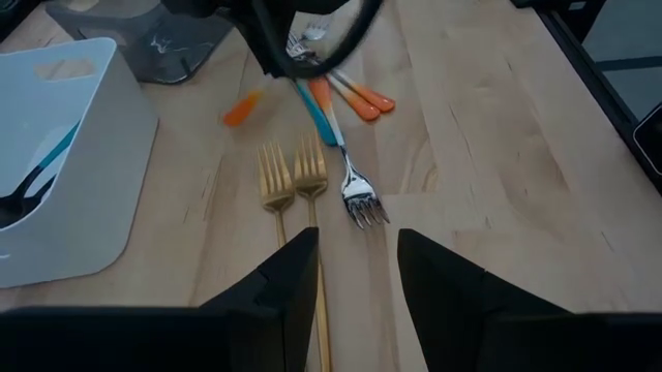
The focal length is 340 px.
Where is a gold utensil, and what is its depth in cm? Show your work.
Location: (276, 189)
Edge pixels: (261, 197), (292, 191)
Apparent size = √((292 − 261)² + (197 − 191)²) = 32 px
Actual size ≈ 2.6 cm
Distance = focal length × actual size ÷ apparent size = 340 × 2.6 ÷ 32 = 27.6 cm
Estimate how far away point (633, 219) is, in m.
0.229
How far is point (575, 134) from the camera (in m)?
0.276
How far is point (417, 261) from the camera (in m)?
0.088
